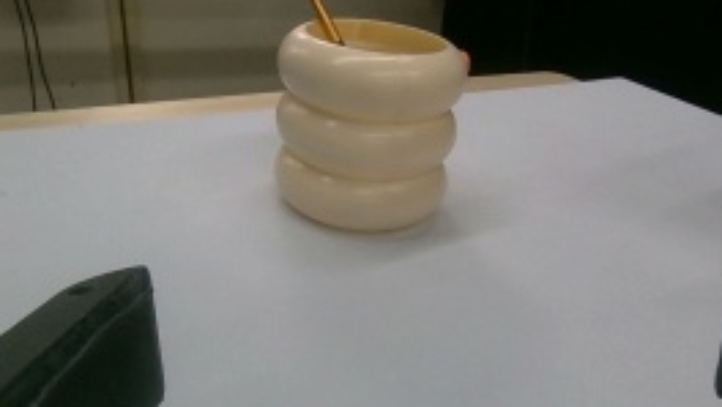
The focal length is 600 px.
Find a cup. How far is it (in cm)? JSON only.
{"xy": [365, 124], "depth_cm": 29.9}
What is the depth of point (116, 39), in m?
1.381
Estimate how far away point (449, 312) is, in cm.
28.2
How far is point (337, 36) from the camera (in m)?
0.332
